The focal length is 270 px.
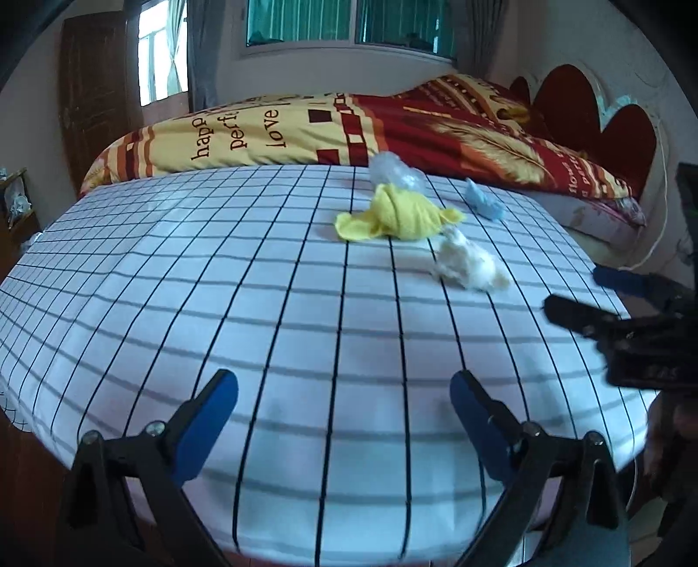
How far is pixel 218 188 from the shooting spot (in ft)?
1.270

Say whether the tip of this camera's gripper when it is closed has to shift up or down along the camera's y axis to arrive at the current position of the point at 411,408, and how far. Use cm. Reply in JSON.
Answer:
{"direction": "down", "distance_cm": 3.3}

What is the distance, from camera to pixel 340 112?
44.9 cm

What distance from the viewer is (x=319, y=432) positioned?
137mm

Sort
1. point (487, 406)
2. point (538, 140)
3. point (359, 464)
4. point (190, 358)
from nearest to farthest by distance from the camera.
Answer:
1. point (487, 406)
2. point (359, 464)
3. point (190, 358)
4. point (538, 140)

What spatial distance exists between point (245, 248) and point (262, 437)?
193mm

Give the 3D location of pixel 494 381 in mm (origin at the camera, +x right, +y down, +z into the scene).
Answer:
(109, 60, 160)

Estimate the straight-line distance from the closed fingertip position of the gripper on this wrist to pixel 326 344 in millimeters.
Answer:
53

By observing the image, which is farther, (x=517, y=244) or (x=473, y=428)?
(x=517, y=244)

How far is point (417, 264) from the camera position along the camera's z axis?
0.252 m

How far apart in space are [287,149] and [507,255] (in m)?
0.447

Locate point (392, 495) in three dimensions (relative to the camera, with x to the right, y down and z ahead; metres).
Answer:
(0.027, 0.106, 0.111)

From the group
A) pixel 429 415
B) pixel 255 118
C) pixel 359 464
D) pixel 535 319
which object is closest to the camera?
pixel 359 464

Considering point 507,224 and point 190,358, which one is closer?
point 190,358

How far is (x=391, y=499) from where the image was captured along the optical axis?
10.9cm

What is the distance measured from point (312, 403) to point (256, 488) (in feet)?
0.205

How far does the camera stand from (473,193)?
33.7 cm

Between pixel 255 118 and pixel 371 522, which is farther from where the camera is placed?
pixel 255 118

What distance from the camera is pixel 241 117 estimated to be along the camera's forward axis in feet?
1.455

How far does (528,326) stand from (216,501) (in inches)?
10.56

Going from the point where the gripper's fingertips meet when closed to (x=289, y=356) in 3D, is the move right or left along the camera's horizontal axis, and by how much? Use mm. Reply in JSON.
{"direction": "left", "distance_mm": 35}

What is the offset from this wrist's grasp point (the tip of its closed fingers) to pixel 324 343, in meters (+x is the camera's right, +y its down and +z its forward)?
(-0.012, -0.002, 0.052)

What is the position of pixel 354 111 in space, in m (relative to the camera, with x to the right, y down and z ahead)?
(0.027, -0.413, 0.486)

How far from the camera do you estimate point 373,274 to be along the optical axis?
0.781 ft

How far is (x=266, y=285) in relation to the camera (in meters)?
0.223

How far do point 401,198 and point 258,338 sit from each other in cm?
19.1

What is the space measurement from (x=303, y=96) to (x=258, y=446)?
4.845ft
